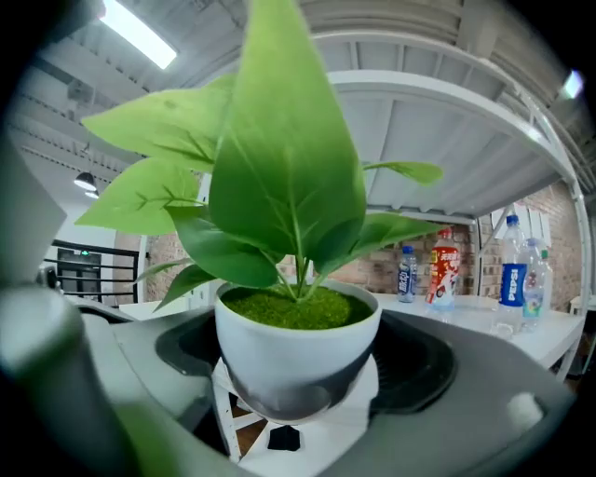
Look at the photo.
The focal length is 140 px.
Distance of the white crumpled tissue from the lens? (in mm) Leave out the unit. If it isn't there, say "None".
None
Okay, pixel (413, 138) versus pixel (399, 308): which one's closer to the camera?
pixel (413, 138)
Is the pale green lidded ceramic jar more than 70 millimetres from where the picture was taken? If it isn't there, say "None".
None
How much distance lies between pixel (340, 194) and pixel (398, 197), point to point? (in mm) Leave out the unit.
613
